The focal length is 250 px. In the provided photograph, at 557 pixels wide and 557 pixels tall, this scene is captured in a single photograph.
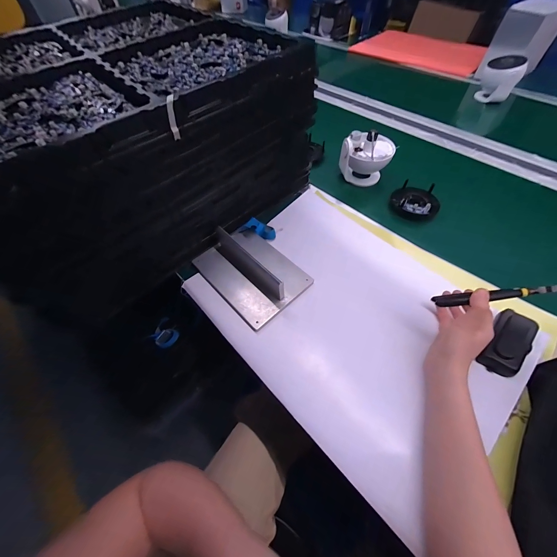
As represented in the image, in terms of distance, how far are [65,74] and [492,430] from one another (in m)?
0.835

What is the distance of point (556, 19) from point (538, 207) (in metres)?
0.746

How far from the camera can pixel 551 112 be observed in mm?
982

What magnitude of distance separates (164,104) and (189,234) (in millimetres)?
216

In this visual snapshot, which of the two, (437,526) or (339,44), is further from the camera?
(339,44)

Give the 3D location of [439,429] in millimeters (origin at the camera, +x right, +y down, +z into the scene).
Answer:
(198, 186, 312)

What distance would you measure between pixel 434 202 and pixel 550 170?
365 mm

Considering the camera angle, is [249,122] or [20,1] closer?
[249,122]

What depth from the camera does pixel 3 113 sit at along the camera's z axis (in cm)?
36.7

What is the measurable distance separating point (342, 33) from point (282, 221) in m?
1.505

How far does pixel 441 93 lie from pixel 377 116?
2.192ft

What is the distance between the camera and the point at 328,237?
1.768 feet

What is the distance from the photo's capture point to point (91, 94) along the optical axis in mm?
385

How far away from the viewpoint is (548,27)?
84.2 cm

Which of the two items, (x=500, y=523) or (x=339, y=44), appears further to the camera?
(x=339, y=44)

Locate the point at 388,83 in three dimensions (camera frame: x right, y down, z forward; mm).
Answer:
(541, -959, 1244)

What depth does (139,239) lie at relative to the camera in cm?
44.8

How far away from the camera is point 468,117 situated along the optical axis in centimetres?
95.1

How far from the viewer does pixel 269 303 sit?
0.440m

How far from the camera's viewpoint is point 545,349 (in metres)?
0.371

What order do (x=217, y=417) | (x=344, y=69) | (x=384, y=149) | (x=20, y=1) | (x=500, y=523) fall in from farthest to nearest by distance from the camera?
(x=344, y=69) > (x=20, y=1) > (x=217, y=417) > (x=384, y=149) > (x=500, y=523)

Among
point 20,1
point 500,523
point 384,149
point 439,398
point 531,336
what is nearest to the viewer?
point 500,523

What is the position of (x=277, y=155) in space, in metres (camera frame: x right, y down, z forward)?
(-0.002, -0.246, 0.507)
